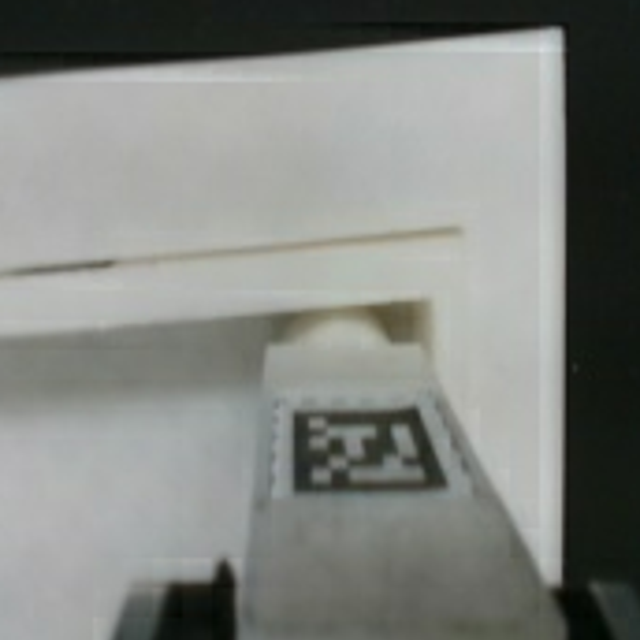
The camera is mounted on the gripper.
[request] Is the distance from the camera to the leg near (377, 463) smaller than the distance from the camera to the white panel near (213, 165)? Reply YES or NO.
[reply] YES
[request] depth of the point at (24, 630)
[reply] 15.1 centimetres
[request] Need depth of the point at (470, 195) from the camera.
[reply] 11.6 centimetres
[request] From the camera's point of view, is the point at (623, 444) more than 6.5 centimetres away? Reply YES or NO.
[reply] YES
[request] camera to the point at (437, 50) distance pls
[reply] 11.3 centimetres
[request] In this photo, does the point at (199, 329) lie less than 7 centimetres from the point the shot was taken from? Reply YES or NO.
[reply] NO
